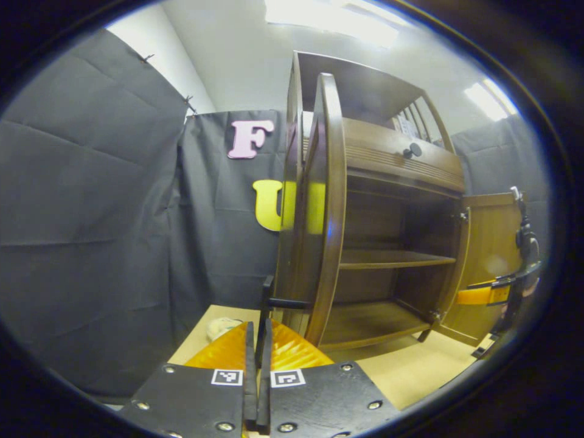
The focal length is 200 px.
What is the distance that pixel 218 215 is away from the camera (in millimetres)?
1052

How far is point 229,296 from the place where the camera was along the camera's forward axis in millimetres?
957

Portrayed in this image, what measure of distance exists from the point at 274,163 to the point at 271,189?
194 mm

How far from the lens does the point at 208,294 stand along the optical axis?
968 millimetres

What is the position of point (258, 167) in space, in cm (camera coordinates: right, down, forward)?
(-18.9, -34.9, 111.0)

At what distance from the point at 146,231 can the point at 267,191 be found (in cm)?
73.0

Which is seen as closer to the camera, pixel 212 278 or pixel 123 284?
pixel 123 284

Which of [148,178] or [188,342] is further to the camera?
[148,178]

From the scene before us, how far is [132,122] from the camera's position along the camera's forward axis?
0.65 meters

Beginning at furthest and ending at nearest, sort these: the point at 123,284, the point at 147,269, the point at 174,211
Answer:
1. the point at 174,211
2. the point at 147,269
3. the point at 123,284

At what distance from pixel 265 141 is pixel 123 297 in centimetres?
130.8

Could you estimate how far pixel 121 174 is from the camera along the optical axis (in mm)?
646

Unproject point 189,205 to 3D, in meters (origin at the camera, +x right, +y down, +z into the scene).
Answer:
(-0.610, -0.097, 1.048)

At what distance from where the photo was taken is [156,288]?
84.3 cm

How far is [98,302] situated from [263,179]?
1.14 metres

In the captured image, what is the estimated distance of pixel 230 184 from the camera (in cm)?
109.0

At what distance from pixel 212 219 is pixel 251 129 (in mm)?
736

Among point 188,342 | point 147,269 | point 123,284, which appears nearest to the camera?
point 188,342

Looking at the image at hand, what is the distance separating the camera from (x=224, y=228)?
1039 mm

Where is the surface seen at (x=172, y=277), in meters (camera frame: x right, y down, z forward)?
(-0.725, 0.417, 0.991)

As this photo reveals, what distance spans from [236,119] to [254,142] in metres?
0.30

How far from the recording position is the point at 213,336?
480 millimetres

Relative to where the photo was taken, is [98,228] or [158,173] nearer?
[98,228]
